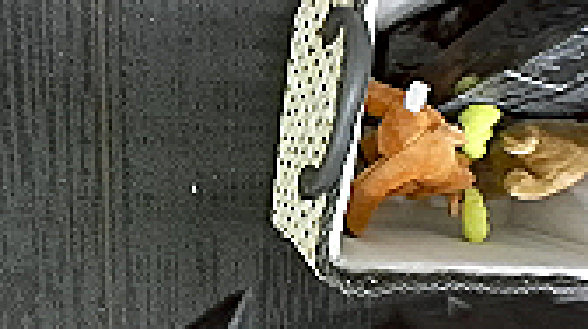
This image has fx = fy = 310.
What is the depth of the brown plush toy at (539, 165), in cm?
34.2
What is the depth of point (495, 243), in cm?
37.3
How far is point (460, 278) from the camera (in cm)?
26.9
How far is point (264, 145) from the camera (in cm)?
38.9
